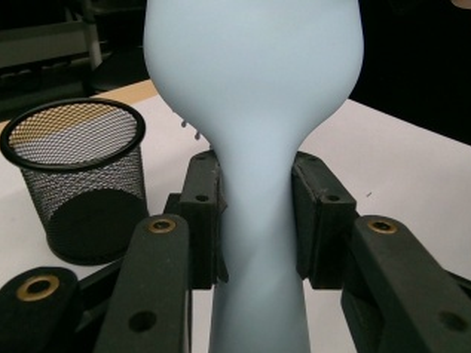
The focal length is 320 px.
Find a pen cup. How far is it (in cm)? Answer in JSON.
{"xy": [70, 141], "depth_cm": 25.3}
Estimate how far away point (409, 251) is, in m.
0.065
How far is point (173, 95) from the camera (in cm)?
10.3
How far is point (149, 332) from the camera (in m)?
0.048
